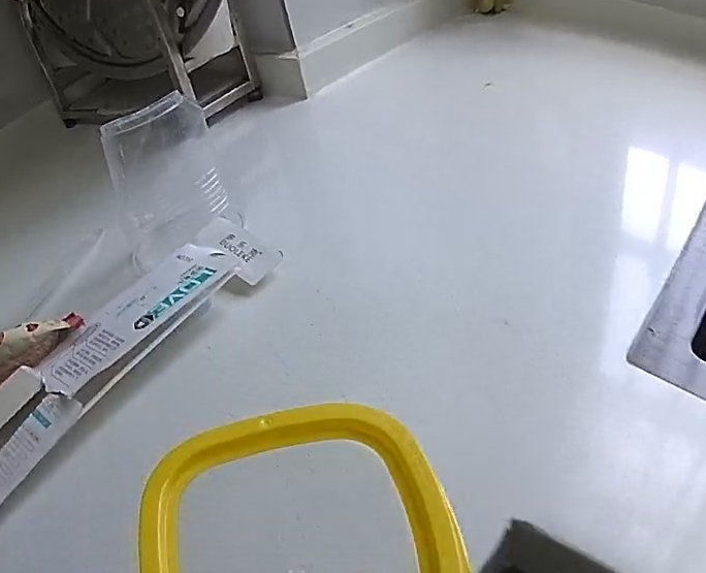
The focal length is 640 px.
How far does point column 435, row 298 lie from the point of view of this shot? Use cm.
30.6 cm.

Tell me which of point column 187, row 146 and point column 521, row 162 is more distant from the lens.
Point column 521, row 162.

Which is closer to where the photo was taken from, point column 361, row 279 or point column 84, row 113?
Point column 361, row 279.

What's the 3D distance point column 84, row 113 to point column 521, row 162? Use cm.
43.1 cm.

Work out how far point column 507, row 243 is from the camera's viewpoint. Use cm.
33.5 cm.

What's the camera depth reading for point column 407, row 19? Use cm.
61.1 cm.

